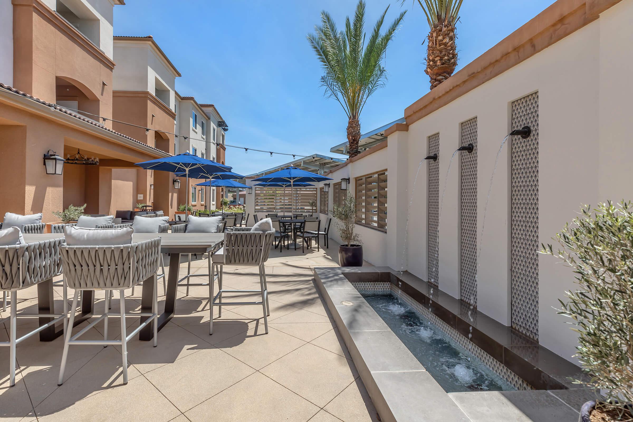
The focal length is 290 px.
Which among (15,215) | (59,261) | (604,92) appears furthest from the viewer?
(15,215)

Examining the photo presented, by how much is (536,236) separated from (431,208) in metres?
1.96

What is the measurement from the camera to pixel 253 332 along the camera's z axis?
10.1ft

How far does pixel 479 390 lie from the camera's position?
96.0 inches

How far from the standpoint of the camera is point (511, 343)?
8.58 feet

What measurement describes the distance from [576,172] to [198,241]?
355 cm

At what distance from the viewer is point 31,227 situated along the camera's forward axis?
4.50 metres

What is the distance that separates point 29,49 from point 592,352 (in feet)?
39.1

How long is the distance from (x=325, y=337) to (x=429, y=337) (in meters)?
1.32

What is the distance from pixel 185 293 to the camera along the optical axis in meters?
4.40

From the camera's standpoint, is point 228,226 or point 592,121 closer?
point 592,121

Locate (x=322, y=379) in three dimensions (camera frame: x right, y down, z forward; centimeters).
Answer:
(4, 130, 223)

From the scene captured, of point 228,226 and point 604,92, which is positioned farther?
point 228,226

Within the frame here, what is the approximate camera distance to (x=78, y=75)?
9.38m

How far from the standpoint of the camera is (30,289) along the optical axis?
434 centimetres

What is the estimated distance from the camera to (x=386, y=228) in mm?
5996

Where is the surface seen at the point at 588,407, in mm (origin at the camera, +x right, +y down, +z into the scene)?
(1150, 832, 1229)

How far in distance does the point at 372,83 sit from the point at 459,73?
5315mm

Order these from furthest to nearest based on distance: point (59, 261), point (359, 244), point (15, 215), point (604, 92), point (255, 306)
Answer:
point (359, 244), point (15, 215), point (255, 306), point (59, 261), point (604, 92)

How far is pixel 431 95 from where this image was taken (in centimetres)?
455

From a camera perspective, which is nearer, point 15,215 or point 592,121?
point 592,121

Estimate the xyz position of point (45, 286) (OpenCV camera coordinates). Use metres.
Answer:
(-2.62, 0.73, 2.81)

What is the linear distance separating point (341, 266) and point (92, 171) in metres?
11.7
